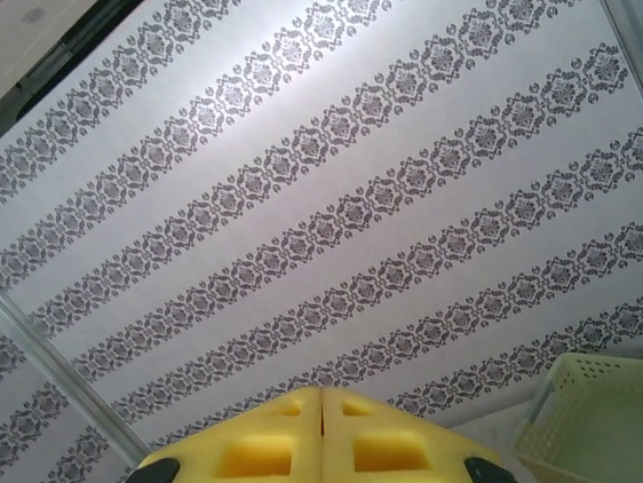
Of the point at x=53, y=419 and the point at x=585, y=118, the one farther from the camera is the point at x=53, y=419.
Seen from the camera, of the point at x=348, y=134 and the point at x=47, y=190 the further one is the point at x=47, y=190.
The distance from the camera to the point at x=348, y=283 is 81.8 centimetres.
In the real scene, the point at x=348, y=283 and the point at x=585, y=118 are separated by 45.2 centimetres, point to point.
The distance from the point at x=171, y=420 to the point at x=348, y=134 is 75.9 centimetres.
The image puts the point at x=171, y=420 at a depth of 102.0 centimetres.
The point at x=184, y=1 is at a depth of 67.7 centimetres.
